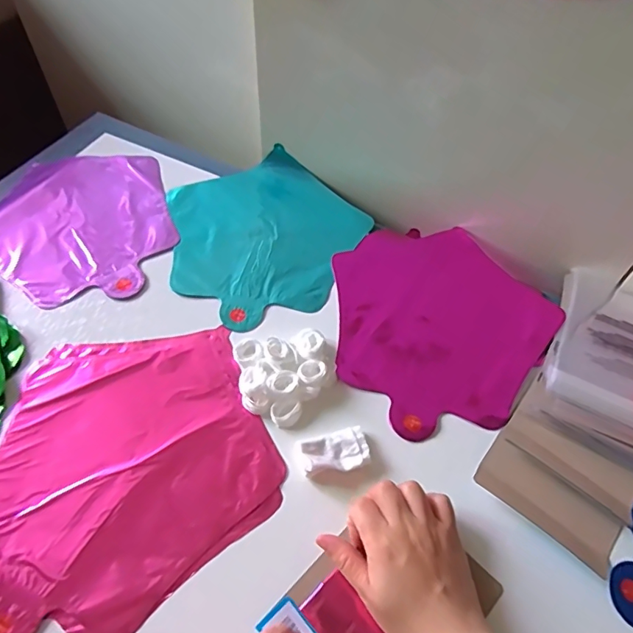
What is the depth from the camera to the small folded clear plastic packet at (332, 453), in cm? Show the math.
Edges: (298, 464), (368, 444)
Real size parallel to the image plane ≈ 6.0 cm
Size in pixels = √((368 − 298)² + (464 − 444)²) = 73 px
Focal length ≈ 490 px
Distance from the camera = focal length × real size / size in pixels = 490 × 6.0 / 73 = 40.3 cm
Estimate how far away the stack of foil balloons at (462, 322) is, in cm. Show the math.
Edges: (339, 319), (564, 319)
Real size parallel to the image plane ≈ 23.3 cm
Size in pixels = 564 − 339 = 225 px
Distance from the camera = focal length × real size / size in pixels = 490 × 23.3 / 225 = 50.7 cm
